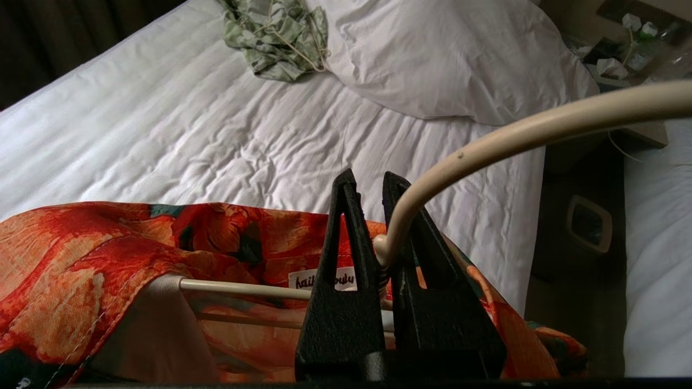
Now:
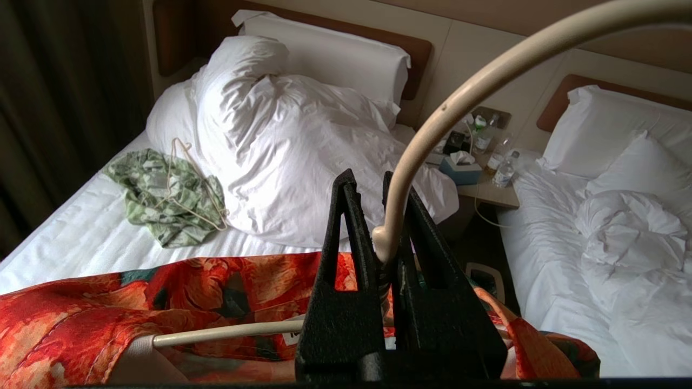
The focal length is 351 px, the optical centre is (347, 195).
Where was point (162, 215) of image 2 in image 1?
[259, 41]
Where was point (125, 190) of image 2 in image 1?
[225, 11]
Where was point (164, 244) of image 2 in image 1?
[257, 72]
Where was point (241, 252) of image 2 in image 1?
[331, 104]
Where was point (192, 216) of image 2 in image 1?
[290, 51]
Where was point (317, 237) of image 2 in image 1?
[422, 104]
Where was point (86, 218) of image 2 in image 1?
[184, 29]
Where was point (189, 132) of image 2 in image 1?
out of view
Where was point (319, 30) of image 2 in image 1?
out of view
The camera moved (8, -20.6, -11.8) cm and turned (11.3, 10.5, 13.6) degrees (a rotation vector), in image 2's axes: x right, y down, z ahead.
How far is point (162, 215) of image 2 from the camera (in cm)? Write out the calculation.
In image 1: (259, 41)
Lens distortion: small
With the camera's turn undone = (259, 41) rotated by (-11.3, -10.5, -13.6) degrees = (168, 142)
Disparity in y = 142 − 215 = -73 px
Pixels from centre = 142 − 195 = -53 px
Depth = (focal length × move down − pixels from centre × move ahead) / disparity = (351 × (-20.6) − (-53) × (-11.8)) / (-73) = (-7230.6 − 625.4) / (-73) = -7856 / (-73) = 107.6 cm
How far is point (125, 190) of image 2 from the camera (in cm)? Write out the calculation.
In image 1: (225, 11)
Lens distortion: small
With the camera's turn undone = (225, 11) rotated by (-11.3, -10.5, -13.6) degrees = (126, 120)
Disparity in y = 120 − 190 = -70 px
Pixels from centre = 120 − 195 = -75 px
Depth = (focal length × move down − pixels from centre × move ahead) / disparity = (351 × (-20.6) − (-75) × (-11.8)) / (-70) = (-7230.6 − 885) / (-70) = -8115.6 / (-70) = 115.9 cm
